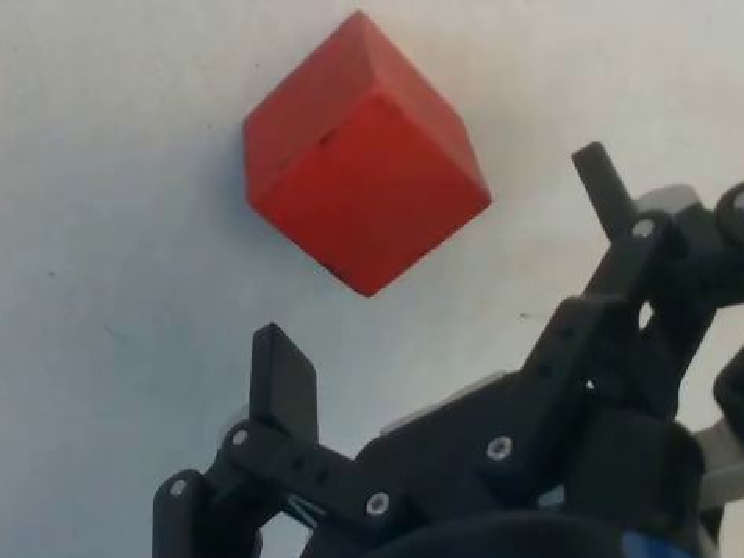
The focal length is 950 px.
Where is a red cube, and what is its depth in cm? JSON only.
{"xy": [364, 153], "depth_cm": 25.0}
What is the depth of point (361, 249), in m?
0.271
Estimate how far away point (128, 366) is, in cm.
36.1
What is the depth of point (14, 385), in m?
0.364
